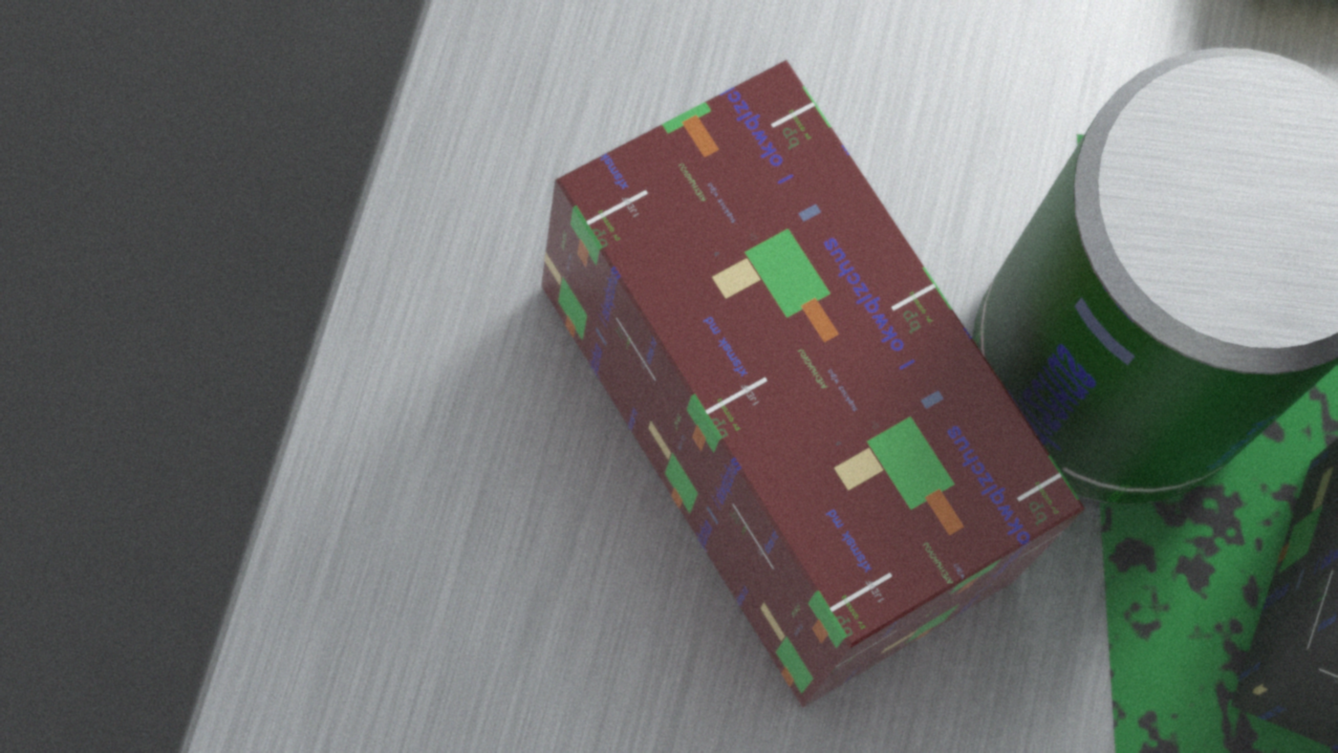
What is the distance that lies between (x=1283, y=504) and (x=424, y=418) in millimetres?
214

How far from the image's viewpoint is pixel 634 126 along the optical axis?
0.618m

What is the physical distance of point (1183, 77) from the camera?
20.18 inches

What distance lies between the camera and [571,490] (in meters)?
0.585

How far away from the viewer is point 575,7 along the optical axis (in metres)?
0.627

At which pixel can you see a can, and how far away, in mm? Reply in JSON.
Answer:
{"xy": [1176, 275], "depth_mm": 498}

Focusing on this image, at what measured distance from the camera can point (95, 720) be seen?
132.3 cm

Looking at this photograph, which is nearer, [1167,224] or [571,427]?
[1167,224]

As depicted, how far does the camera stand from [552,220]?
0.557m

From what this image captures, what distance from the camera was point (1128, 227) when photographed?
0.500m

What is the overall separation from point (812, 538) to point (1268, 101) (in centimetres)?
13.4

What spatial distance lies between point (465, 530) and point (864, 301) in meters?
0.116

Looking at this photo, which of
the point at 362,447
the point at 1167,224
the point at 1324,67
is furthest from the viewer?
the point at 1324,67

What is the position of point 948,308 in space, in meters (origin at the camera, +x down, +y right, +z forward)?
(-0.015, 0.062, 0.536)

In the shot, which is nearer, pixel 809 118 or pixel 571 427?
pixel 809 118

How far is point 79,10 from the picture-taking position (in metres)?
1.456

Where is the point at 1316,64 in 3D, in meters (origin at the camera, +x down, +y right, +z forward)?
(-0.083, 0.172, 0.643)

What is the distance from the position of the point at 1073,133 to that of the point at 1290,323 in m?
0.144
